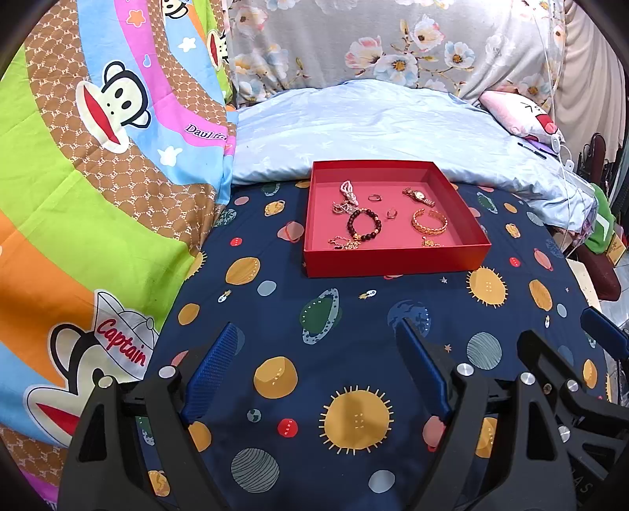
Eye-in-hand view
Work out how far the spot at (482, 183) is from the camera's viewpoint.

The spot at (482, 183) has a depth from the camera of 43.2 centimetres.

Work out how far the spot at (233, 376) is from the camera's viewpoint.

The spot at (233, 376) has a depth from the camera of 22.3 centimetres.

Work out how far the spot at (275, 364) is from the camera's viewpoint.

The spot at (275, 364) has a depth from the camera of 23.2 centimetres.

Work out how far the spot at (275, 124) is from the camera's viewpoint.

The spot at (275, 124) has a depth from the camera of 65.9 centimetres.

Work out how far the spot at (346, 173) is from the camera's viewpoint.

The spot at (346, 173) has a depth from the camera of 44.6 centimetres.

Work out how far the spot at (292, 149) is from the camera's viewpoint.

The spot at (292, 149) has a depth from the camera of 50.0 centimetres.

